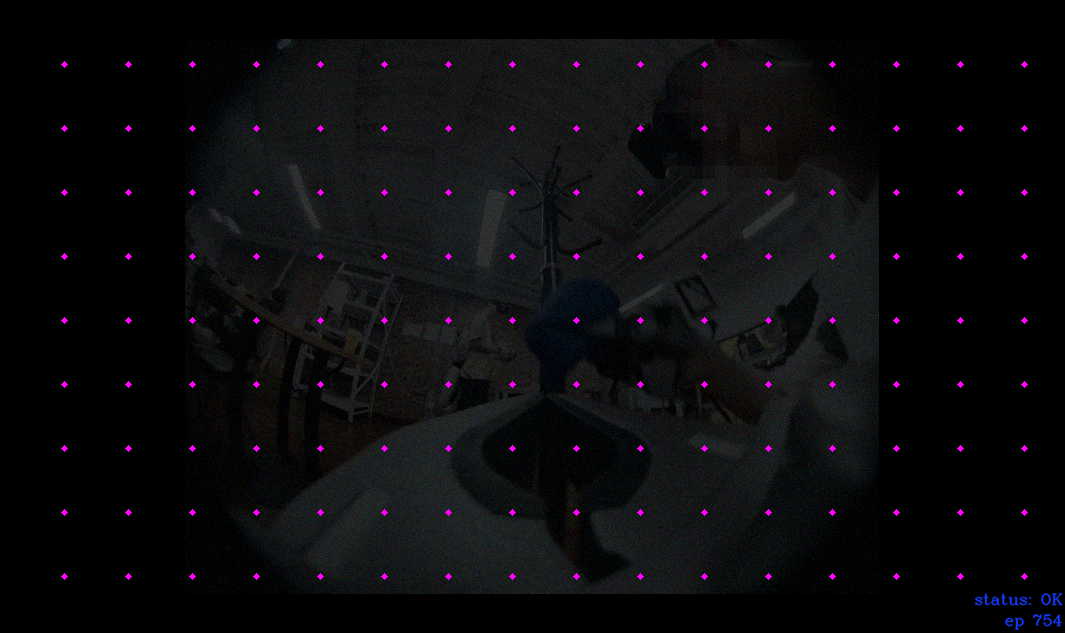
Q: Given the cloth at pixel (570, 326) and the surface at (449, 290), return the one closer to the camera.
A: cloth at pixel (570, 326)
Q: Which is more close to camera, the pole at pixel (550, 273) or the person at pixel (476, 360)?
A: pole
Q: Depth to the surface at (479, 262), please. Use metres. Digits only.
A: 2.11
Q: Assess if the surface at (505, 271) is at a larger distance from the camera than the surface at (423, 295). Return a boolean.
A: true
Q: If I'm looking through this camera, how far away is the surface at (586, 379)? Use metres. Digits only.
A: 3.12
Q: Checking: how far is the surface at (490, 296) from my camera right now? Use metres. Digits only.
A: 2.93
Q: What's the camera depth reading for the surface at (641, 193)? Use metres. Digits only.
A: 1.57
